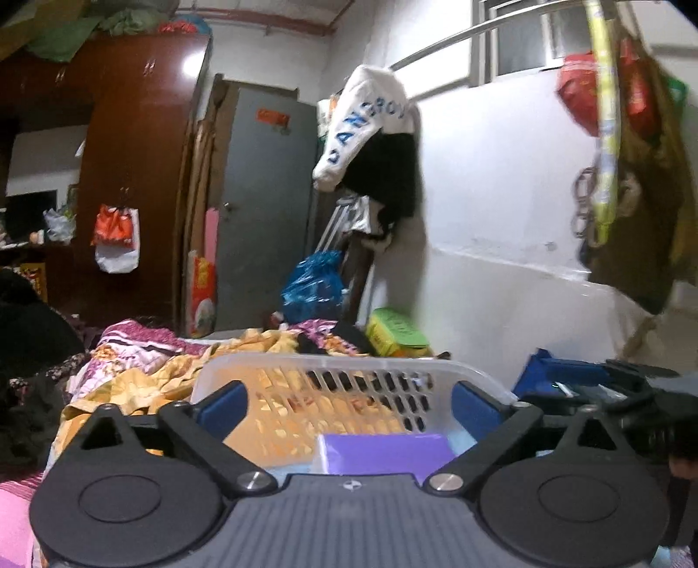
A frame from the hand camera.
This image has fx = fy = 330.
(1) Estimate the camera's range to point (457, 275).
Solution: 1.14 m
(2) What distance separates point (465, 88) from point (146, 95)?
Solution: 2.00 m
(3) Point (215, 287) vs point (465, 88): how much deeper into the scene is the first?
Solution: 1.40 m
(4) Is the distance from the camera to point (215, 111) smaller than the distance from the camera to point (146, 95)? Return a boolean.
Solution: false
